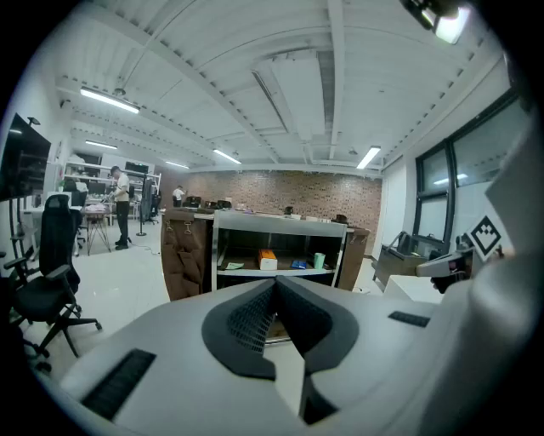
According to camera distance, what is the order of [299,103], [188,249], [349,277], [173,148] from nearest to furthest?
[188,249], [349,277], [299,103], [173,148]

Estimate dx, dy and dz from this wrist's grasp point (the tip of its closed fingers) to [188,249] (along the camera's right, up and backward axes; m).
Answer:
(-0.433, -0.111, -0.451)

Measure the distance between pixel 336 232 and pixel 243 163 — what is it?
4.528 m

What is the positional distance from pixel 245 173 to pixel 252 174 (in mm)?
288

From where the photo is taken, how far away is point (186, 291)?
0.589m

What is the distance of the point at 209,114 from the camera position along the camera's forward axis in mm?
2071

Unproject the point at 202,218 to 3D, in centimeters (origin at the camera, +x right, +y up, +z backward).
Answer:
(-33.1, -0.7, -55.6)

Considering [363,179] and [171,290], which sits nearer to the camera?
[171,290]

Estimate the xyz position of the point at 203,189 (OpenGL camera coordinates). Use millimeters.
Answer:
(-2890, 1139, -4860)

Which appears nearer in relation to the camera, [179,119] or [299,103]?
[299,103]

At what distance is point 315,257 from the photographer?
78.3 cm

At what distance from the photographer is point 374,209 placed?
3.428 metres

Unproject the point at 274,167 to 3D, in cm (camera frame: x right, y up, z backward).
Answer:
(5.0, 171.0, -424.2)

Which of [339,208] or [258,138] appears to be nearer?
[258,138]

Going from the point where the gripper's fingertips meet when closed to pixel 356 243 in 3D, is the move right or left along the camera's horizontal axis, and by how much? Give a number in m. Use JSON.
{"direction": "right", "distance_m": 0.581}

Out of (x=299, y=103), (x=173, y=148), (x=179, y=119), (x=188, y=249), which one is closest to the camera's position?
(x=188, y=249)

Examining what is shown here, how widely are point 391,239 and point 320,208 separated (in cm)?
217.0

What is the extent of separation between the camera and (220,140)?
3210 millimetres

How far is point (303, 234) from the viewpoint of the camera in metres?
0.669

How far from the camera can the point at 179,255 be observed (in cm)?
55.5

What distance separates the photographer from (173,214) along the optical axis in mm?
517

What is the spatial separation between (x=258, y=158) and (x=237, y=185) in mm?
1240

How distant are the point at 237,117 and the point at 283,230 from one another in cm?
257.5

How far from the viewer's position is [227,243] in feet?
3.312

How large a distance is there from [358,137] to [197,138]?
4.092 metres

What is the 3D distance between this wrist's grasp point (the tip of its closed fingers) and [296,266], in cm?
71.4

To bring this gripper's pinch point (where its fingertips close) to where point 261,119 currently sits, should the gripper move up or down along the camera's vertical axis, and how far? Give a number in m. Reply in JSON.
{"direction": "up", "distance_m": 2.073}
